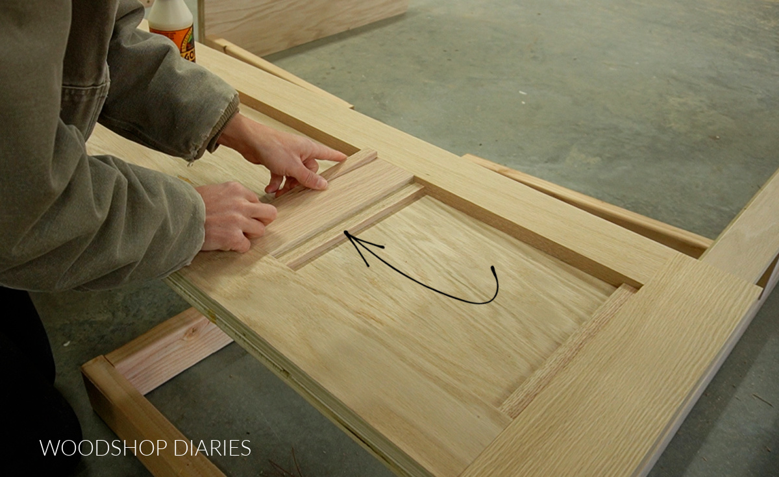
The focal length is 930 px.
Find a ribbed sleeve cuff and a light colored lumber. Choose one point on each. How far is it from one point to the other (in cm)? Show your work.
Ribbed sleeve cuff: pixel (219, 128), depth ≈ 112.6 cm
Light colored lumber: pixel (455, 178), depth ≈ 122.6 cm
Difference across the image ≈ 29.9 cm
Depth difference = 122.6 − 112.6 = 10.0 cm
Distance = √(difference across the image² + depth difference²) = √(29.9² + 10.0²) = 31.5 cm
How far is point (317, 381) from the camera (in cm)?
92.9
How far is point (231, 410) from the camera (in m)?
1.43
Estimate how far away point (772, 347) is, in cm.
165.5
